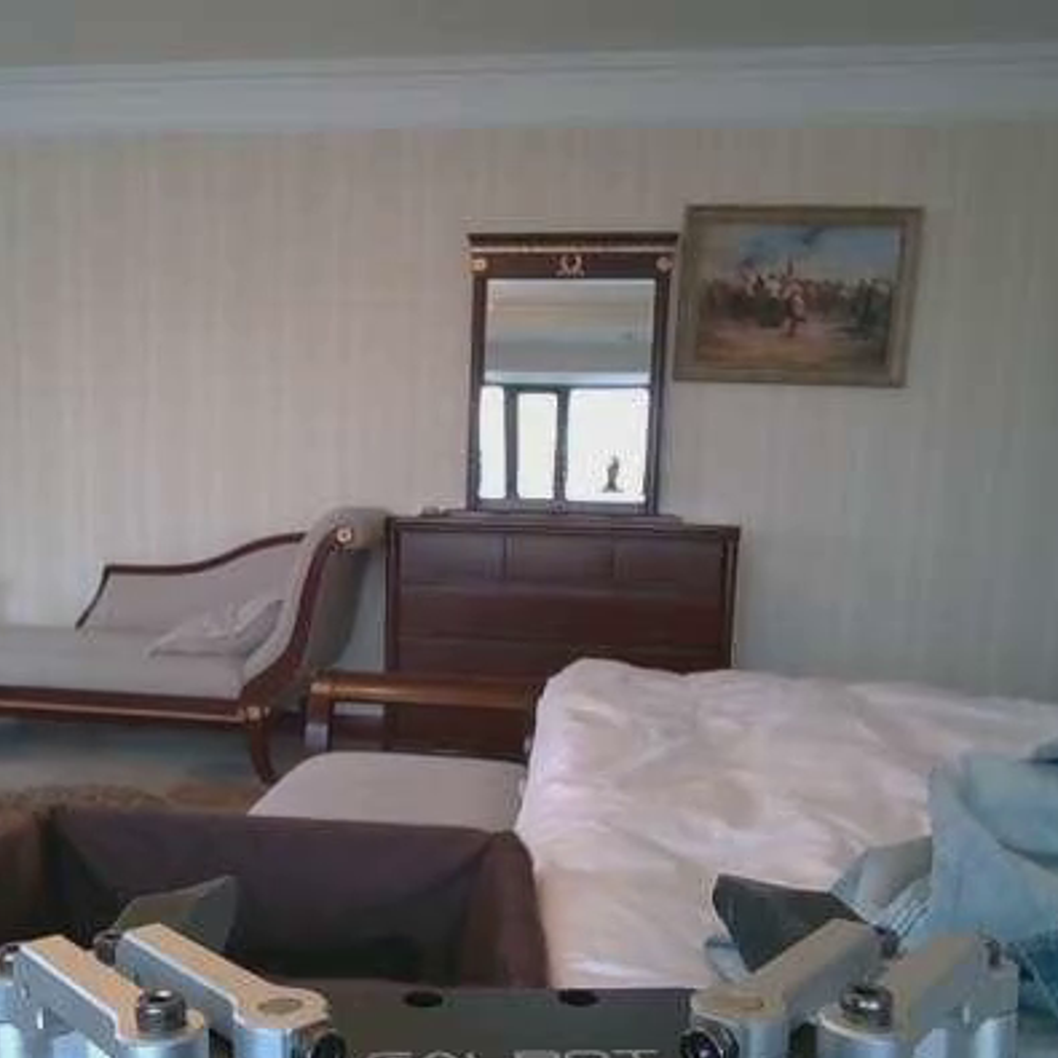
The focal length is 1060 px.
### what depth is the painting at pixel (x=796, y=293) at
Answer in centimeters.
370.9 cm

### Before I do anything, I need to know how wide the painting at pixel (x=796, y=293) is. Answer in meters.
0.794 m

